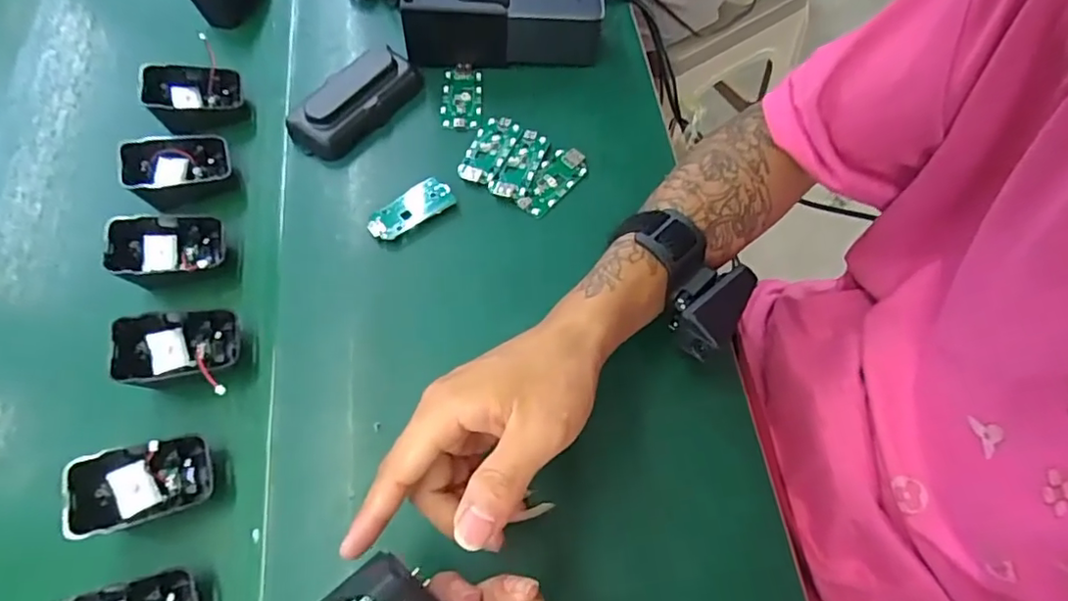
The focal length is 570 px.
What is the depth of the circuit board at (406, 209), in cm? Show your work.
Endpoints: (369, 232), (450, 186)
True span ~ 6.6 cm
Span in the image = sqrt((450 - 369)**2 + (232 - 186)**2) = 93 px
Distance from the camera = focal length * true span / span in the image = 570 * 6.6 / 93 = 40.5 cm
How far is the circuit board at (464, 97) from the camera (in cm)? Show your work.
Endpoints: (461, 64), (461, 130)
True span ~ 5.4 cm
Span in the image = 130 - 64 = 66 px
Distance from the camera = focal length * true span / span in the image = 570 * 5.4 / 66 = 46.6 cm
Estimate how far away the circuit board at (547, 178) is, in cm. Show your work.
Endpoints: (580, 151), (528, 213)
True span ~ 6.0 cm
Span in the image = sqrt((580 - 528)**2 + (213 - 151)**2) = 81 px
Distance from the camera = focal length * true span / span in the image = 570 * 6.0 / 81 = 42.2 cm
